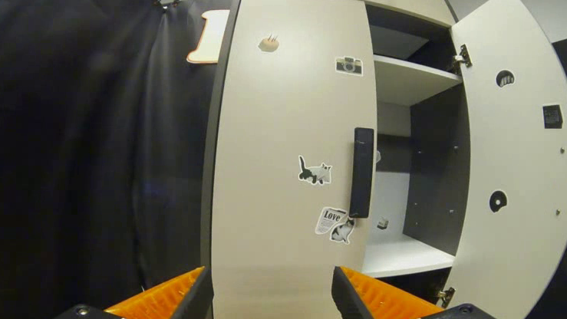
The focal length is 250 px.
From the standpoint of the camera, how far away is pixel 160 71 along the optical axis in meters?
0.77

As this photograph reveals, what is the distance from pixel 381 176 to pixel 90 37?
3.069 ft

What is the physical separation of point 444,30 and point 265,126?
518 mm

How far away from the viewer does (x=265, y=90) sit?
0.36m

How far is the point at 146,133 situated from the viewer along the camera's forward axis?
0.76m

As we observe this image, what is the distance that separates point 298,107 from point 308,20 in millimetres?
198

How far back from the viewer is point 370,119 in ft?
1.20

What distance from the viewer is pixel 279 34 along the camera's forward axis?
369mm

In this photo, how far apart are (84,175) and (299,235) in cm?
58.7

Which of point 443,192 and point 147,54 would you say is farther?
point 147,54

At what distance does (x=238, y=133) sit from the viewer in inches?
13.98

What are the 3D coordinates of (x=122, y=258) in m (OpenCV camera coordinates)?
(-0.558, 0.390, 0.655)

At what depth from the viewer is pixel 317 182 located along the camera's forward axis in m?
0.36

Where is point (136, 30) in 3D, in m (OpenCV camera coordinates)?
(-0.507, -0.522, 0.635)

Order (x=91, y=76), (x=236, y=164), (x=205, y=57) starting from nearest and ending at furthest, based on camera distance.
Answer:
(x=236, y=164)
(x=91, y=76)
(x=205, y=57)

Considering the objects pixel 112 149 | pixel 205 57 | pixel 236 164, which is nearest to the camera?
pixel 236 164

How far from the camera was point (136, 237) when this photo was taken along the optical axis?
2.496 feet

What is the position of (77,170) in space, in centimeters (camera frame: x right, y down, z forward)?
(-53.8, 3.0, 47.4)

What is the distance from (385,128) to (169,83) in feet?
2.42

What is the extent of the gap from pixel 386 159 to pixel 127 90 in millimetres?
859

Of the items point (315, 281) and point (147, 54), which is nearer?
point (315, 281)

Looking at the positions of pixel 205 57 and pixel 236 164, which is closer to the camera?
pixel 236 164

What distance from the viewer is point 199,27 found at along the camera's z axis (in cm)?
78.4
